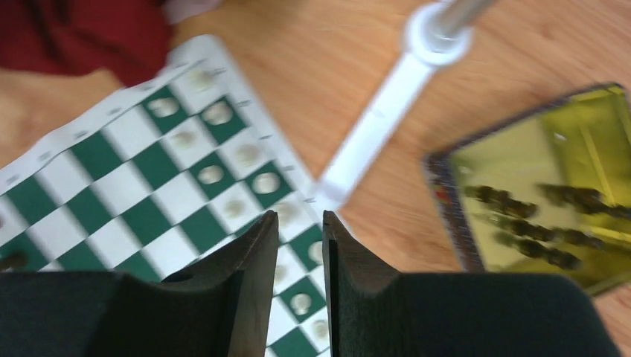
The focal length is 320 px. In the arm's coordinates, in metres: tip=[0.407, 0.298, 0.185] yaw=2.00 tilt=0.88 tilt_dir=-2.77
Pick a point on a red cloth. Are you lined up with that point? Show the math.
Red cloth: at (64, 36)
Spot straight below the gripper: (294, 198)
Offset right in the picture ≈ -0.173 m
Offset up in the picture ≈ 0.123 m
Picture right, in the arm's axes = (cos(yaw), sin(yaw)) = (cos(2.00), sin(2.00)) = (-0.416, 0.909)
Picture up, in the arm's axes = (-sin(yaw), cos(yaw)) = (-0.909, -0.416)
Move = offset right × picture right + offset up × picture up = -0.173 × (-0.416, 0.909) + 0.123 × (-0.909, -0.416) = (-0.040, -0.208) m
New position = tip + move = (0.407, 0.298) + (-0.040, -0.208) = (0.367, 0.090) m
Length of the move = √((-0.040)² + (-0.208)²) = 0.212 m
Lined up (within 0.02 m)? 0.212 ≥ 0.02, so no
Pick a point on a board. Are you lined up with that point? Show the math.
Board: at (141, 186)
Spot straight below the gripper: (294, 198)
Offset right in the picture ≈ -0.143 m
Offset up in the picture ≈ 0.010 m
Picture right, in the arm's axes = (cos(yaw), sin(yaw)) = (cos(2.00), sin(2.00)) = (-0.416, 0.909)
Picture up, in the arm's axes = (-sin(yaw), cos(yaw)) = (-0.909, -0.416)
Move = offset right × picture right + offset up × picture up = -0.143 × (-0.416, 0.909) + 0.010 × (-0.909, -0.416) = (0.050, -0.134) m
New position = tip + move = (0.407, 0.298) + (0.050, -0.134) = (0.457, 0.164) m
Length of the move = √(0.050² + (-0.134)²) = 0.143 m
Lined up (within 0.02 m)? 0.143 ≥ 0.02, so no
